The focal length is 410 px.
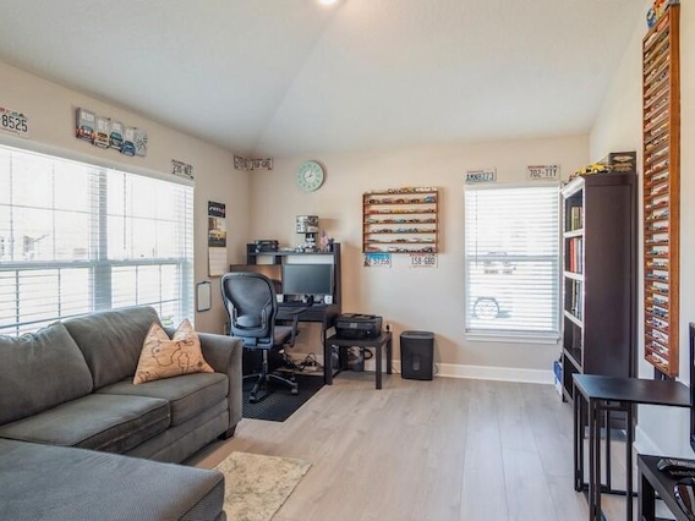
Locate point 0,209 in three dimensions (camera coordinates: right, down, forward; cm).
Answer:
(-192, -28, 232)

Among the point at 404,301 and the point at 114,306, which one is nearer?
the point at 114,306

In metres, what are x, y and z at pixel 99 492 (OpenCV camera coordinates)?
(-0.83, 0.78, 1.40)

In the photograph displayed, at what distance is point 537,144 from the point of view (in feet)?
12.6

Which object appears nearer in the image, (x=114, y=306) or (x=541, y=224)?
(x=114, y=306)

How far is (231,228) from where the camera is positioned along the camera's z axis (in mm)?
4372

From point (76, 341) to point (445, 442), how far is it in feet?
7.66

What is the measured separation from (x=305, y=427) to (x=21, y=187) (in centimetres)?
231

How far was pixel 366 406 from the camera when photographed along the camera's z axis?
3290mm

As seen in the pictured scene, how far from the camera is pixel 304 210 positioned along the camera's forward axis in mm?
4497

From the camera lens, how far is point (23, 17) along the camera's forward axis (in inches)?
84.6

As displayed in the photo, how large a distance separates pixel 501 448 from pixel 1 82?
363 centimetres

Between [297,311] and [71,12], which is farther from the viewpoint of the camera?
[297,311]

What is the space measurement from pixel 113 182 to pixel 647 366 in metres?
3.81

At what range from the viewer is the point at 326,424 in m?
2.95

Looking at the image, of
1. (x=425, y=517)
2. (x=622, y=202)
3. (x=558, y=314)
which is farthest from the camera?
(x=558, y=314)

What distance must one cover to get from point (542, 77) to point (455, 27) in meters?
0.88

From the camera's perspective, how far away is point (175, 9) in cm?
240

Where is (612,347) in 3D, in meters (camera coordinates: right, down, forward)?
(1.77, 0.58, 2.67)

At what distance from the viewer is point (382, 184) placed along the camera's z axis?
426cm

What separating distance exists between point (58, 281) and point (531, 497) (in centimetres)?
302

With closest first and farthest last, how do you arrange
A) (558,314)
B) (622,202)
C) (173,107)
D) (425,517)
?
1. (425,517)
2. (622,202)
3. (173,107)
4. (558,314)

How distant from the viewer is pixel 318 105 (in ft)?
12.2
